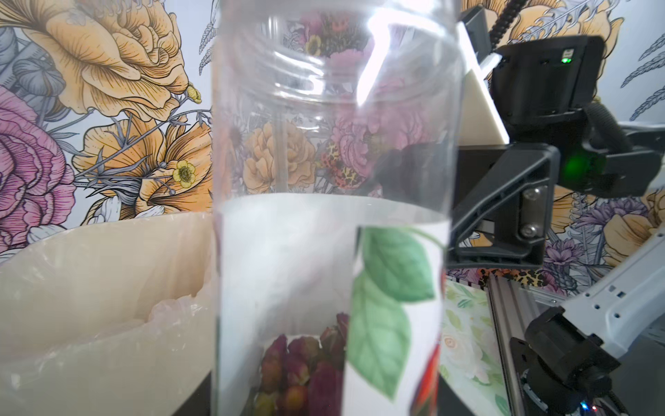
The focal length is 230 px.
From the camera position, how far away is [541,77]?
0.577ft

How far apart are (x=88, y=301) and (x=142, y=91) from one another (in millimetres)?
382

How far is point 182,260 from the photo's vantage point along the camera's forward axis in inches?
14.30

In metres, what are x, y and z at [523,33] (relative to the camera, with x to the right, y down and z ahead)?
(0.419, -0.330, 0.491)

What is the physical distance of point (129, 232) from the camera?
330 mm

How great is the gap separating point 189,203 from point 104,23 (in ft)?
1.201

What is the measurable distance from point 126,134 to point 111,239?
0.249m

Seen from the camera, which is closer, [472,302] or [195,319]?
[195,319]

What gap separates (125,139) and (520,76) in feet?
2.043

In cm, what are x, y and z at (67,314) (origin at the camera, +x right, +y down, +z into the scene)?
(-31.6, 13.0, 28.6)

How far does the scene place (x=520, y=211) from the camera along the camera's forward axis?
0.468ft

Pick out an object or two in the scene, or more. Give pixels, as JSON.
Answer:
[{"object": "tea", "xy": [306, 366]}]

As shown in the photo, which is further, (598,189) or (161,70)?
(161,70)

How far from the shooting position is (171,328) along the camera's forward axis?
180 mm

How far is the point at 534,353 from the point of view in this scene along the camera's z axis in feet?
1.334

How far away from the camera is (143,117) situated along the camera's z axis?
49.0 cm

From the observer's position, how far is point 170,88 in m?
0.527
